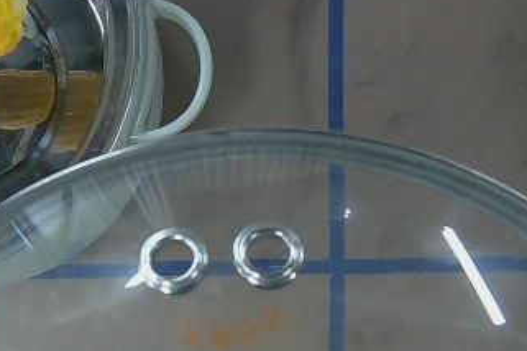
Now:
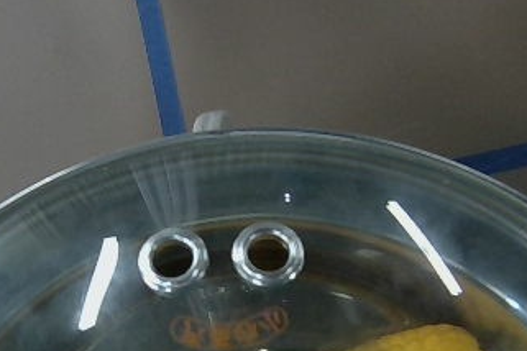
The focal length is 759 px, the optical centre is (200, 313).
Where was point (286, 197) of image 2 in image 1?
out of view
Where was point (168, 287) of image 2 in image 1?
out of view
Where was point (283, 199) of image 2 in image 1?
out of view
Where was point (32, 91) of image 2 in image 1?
out of view
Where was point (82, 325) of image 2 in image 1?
out of view
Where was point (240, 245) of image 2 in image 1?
out of view
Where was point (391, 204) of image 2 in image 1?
out of view
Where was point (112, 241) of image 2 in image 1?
out of view
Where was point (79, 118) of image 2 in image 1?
out of view
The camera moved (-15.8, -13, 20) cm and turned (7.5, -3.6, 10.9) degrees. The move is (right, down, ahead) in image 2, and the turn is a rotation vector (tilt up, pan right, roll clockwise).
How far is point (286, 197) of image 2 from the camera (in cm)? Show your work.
In image 1: out of view, so can't triangulate
Depth by eye ≈ 21.4 cm
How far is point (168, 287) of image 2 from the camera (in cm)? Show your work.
In image 1: out of view, so can't triangulate
Depth by eye ≈ 23.5 cm
